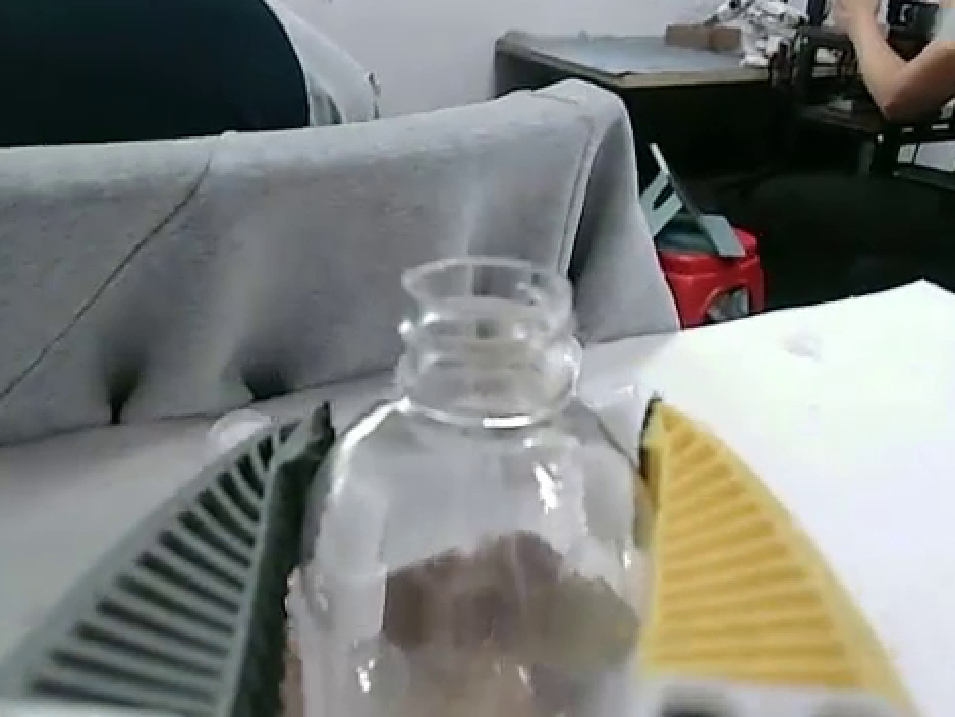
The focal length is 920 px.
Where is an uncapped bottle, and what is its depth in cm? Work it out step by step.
Position in the image: (475, 565)
Edges: (314, 490), (640, 490)
Apparent size = 640 - 314 = 326 px
Real size ≈ 3.8 cm
Depth = focal length · real size / apparent size = 920 · 3.8 / 326 = 10.7 cm
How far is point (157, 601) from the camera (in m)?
0.085
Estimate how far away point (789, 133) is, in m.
1.634
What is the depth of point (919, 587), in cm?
39.4
